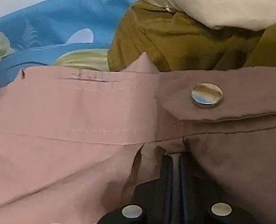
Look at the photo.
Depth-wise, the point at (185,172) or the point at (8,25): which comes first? the point at (185,172)
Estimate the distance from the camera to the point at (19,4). about 0.366 m
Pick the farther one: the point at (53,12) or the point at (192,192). the point at (53,12)
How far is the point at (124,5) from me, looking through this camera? about 0.279 m
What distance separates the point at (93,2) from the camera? about 0.297 m
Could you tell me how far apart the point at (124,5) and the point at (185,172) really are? about 0.238 m
